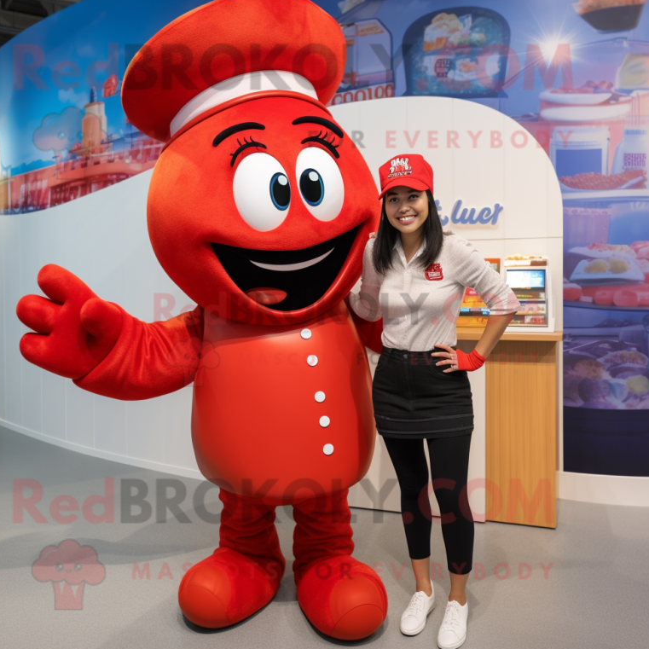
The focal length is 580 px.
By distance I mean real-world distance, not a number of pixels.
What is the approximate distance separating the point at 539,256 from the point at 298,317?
173 centimetres

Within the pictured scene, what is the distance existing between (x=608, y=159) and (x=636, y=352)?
41.8 inches

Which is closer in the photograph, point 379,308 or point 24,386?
point 379,308

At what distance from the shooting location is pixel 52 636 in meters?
1.96

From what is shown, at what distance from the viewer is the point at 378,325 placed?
2156mm

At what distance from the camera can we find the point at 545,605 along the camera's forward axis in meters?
2.13

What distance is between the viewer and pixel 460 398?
1.88m

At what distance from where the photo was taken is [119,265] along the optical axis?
3725 mm

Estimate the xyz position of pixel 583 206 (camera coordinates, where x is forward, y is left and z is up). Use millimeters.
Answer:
(3160, -1408, 639)

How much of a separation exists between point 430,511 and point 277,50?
1.62 meters

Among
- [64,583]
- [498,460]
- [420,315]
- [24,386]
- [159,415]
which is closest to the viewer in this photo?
[420,315]

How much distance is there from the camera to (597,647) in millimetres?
1876

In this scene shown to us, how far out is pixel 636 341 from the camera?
3185 mm

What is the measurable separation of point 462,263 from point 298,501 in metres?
0.93

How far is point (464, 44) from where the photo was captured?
127 inches

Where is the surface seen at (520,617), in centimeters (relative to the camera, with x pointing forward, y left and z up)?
(205, -69, -103)

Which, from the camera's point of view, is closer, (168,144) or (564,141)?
(168,144)

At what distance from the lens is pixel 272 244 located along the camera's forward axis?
5.69ft

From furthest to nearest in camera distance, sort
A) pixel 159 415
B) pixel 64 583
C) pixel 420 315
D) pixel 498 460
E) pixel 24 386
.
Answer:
pixel 24 386 > pixel 159 415 > pixel 498 460 > pixel 64 583 > pixel 420 315

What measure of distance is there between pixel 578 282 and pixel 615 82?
42.5 inches

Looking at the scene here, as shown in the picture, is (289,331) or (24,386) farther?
(24,386)

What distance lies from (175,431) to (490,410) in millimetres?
1893

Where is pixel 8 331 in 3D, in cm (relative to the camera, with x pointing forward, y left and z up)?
(475, 259, -6)
